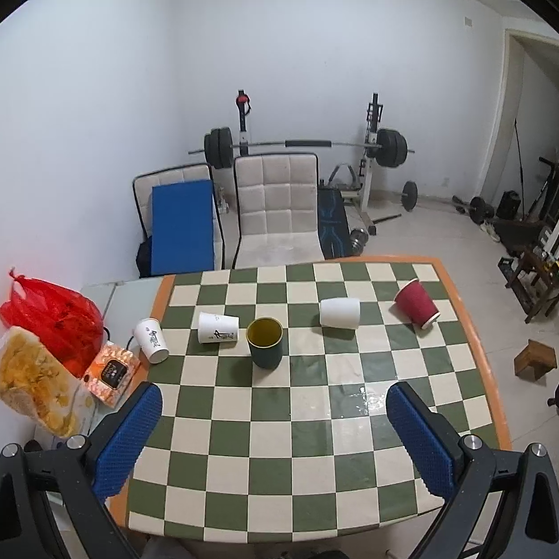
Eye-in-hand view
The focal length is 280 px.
**Using column numbers that increase to the right, is the column of the green cup at x=264, y=334 the smaller number compared with the red cup at x=413, y=299?
Options: yes | no**
yes

**Scanning the photo from left to right, which object comes up first: the green cup at x=264, y=334 or the red cup at x=413, y=299?
Options: the green cup | the red cup**
the green cup

